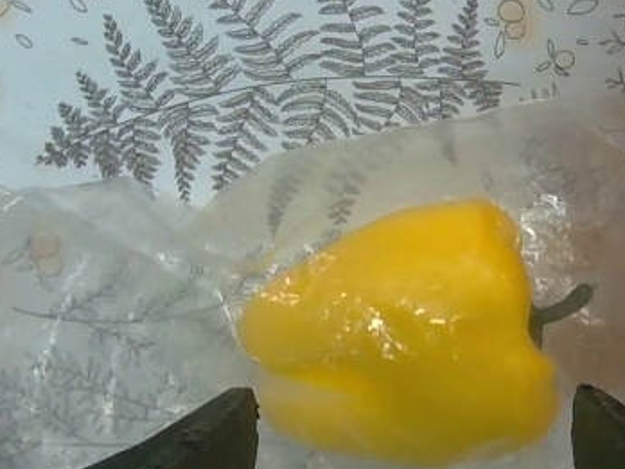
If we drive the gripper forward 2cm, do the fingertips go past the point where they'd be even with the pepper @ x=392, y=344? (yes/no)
No.

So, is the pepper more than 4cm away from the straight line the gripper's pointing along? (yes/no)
No.

